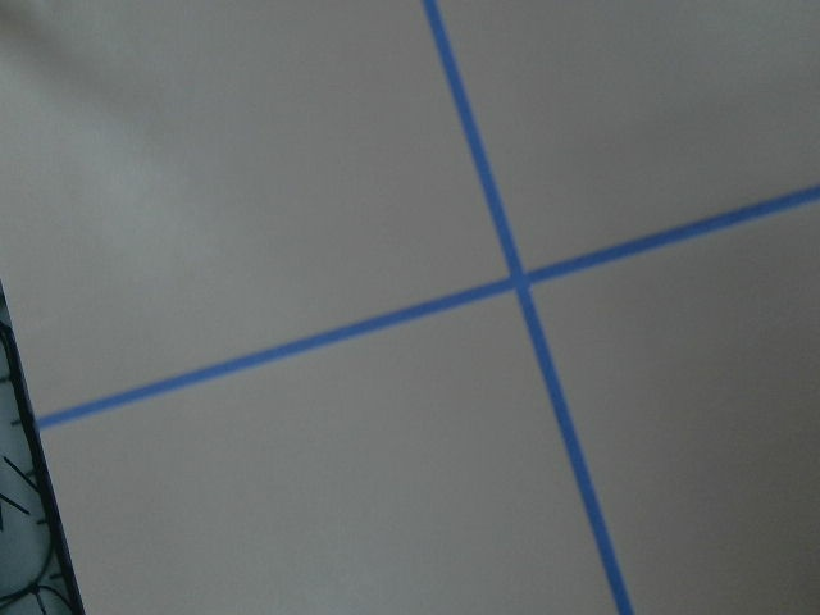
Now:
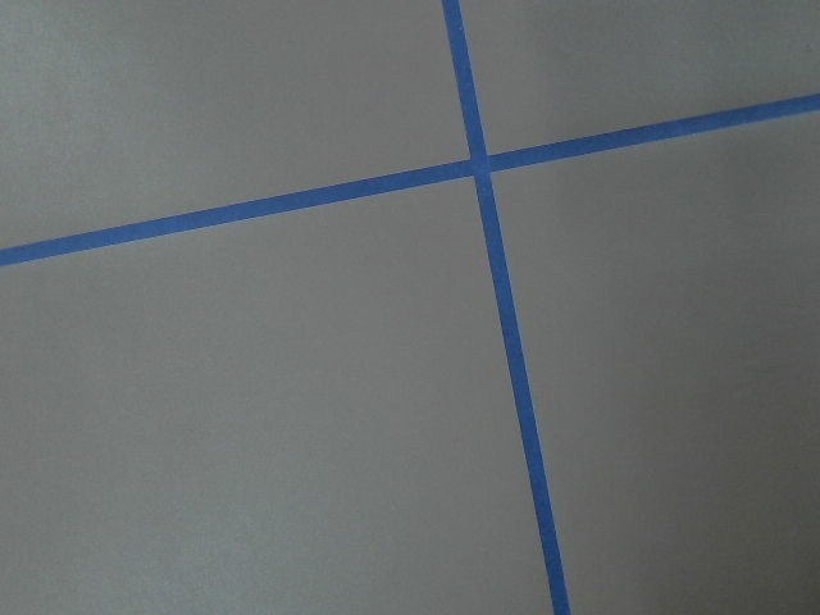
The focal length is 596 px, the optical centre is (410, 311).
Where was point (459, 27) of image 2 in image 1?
[488, 171]
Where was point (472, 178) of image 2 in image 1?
[514, 293]
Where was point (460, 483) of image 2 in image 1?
[535, 557]
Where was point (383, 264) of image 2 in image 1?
[448, 372]
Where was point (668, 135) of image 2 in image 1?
[682, 235]
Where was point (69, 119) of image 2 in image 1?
[194, 284]
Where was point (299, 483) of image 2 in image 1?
[397, 564]
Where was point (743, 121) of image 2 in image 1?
[751, 214]
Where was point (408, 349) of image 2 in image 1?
[476, 442]
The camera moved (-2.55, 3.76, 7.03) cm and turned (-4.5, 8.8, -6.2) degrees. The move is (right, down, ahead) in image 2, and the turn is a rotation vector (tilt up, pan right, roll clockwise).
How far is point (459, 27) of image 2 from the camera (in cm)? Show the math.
Same point in image 1: (488, 171)
Lens distortion: small
Without the rotation = (488, 171) rotated by (4.5, -8.8, 6.2) degrees = (414, 127)
Parallax in y = 127 - 27 = 100 px
Pixels from centre = 127 - 311 = -184 px
Depth = (focal length * move down - pixels from centre * move ahead) / parallax = (596 * 3.76 - (-184) * 7.03) / 100 = (2240.96 - (-1293.52)) / 100 = 3534.48 / 100 = 35.3 cm
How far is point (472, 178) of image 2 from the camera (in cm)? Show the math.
Same point in image 1: (514, 293)
Lens distortion: small
Without the rotation = (514, 293) rotated by (4.5, -8.8, 6.2) degrees = (426, 253)
Parallax in y = 253 - 178 = 75 px
Pixels from centre = 253 - 311 = -58 px
Depth = (focal length * move down - pixels from centre * move ahead) / parallax = (596 * 3.76 - (-58) * 7.03) / 75 = (2240.96 - (-407.74)) / 75 = 2648.7 / 75 = 35.3 cm
